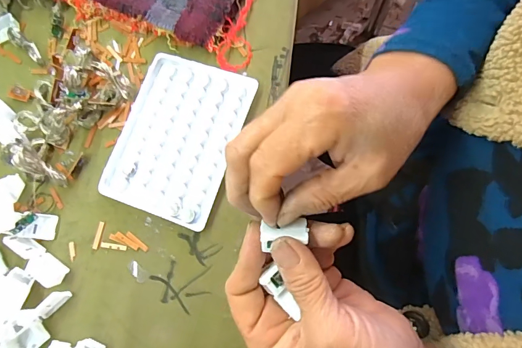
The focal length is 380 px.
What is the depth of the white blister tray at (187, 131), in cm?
31.1
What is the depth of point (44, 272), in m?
0.29
